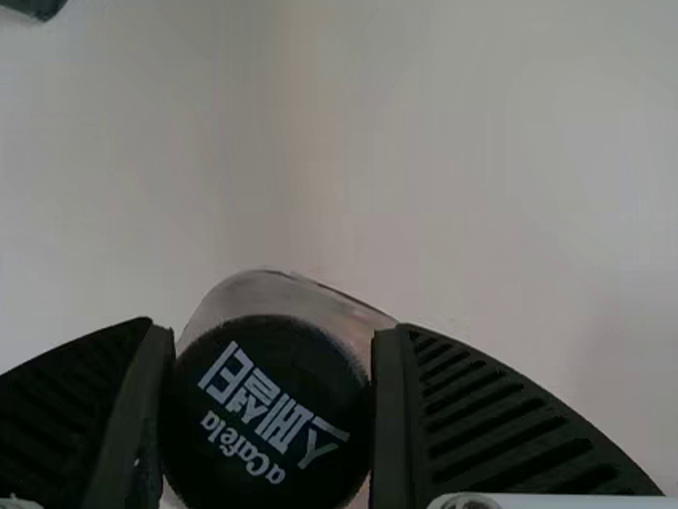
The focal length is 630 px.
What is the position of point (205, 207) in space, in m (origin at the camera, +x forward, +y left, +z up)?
(0.346, 0.074, 0.026)

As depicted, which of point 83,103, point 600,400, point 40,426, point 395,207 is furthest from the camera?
point 83,103

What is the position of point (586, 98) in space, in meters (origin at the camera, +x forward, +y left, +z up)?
(0.362, -0.140, 0.089)

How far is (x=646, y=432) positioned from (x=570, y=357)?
1.97 inches

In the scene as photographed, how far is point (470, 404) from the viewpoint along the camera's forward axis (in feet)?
0.319

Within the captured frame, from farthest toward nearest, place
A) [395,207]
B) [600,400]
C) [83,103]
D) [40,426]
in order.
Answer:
[83,103] → [395,207] → [600,400] → [40,426]

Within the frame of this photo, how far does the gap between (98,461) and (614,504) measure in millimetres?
65

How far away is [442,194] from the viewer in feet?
1.134

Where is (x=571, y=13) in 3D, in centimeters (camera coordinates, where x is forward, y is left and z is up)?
(38.1, -13.8, 14.3)

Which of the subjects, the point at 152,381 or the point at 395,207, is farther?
the point at 395,207

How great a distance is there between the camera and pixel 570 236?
33.7cm

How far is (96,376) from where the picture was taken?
0.101 m

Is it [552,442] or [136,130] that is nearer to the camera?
[552,442]

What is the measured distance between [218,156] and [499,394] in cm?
28.3

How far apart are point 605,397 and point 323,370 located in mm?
248

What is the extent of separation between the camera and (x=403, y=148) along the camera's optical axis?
1.164 feet

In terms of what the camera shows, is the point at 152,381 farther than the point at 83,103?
No

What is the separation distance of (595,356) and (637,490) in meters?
0.255

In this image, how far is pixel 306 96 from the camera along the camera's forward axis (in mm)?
366

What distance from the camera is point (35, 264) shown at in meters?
0.337

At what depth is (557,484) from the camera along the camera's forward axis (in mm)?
81

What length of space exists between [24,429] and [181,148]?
0.286 metres

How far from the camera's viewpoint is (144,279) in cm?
33.3
